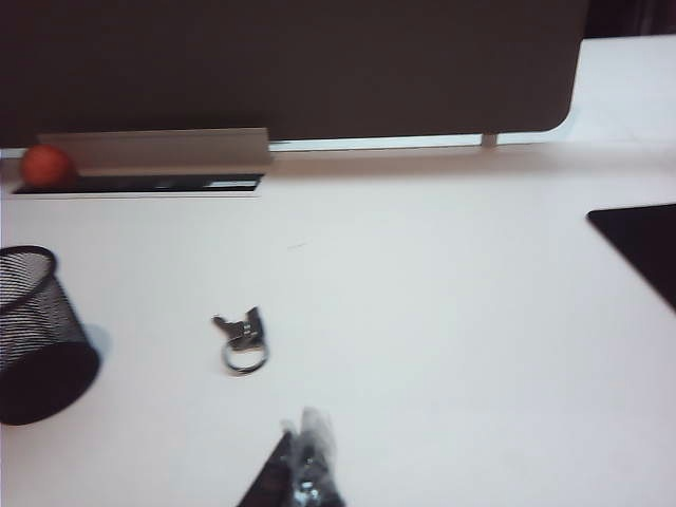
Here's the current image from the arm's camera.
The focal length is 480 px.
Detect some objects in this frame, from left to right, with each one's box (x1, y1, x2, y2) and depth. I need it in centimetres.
black mesh pen holder: [0, 246, 99, 425], 37.5 cm
black desk divider panel: [0, 0, 586, 147], 66.7 cm
orange ball: [20, 145, 77, 188], 69.4 cm
metal key ring: [212, 307, 269, 375], 39.6 cm
black mat: [587, 204, 676, 311], 47.5 cm

